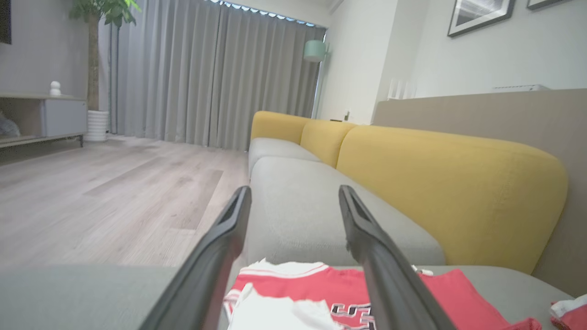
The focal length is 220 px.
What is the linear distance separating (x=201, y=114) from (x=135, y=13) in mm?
1499

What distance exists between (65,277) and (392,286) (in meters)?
0.443

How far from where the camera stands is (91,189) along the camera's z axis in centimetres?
136.3

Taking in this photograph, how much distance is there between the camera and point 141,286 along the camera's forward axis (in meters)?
0.309

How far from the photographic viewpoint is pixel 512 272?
0.526 m

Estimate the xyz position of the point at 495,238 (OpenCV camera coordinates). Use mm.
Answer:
(582, 182, 617)

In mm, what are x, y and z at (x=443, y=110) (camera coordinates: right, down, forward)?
(800, -342, 1166)

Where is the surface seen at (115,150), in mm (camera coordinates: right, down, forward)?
(-1878, -260, 2324)

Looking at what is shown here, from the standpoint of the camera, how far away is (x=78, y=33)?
2.286 meters

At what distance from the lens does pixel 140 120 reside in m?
3.148

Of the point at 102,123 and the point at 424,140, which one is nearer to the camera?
the point at 424,140

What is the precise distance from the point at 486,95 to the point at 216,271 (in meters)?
1.296

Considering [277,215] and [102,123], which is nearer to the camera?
[277,215]

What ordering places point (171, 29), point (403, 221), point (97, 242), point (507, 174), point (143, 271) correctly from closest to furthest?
point (143, 271) → point (507, 174) → point (403, 221) → point (97, 242) → point (171, 29)

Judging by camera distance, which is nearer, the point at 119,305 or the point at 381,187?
the point at 119,305

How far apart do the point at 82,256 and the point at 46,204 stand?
1.927ft

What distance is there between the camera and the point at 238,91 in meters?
3.330

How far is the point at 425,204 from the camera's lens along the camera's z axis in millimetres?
816

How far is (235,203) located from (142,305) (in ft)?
0.947

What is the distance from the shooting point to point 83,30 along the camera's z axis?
2341 mm

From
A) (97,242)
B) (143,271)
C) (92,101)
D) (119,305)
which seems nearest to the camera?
(119,305)

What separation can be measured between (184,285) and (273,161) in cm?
132.0

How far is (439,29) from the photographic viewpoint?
1550 mm
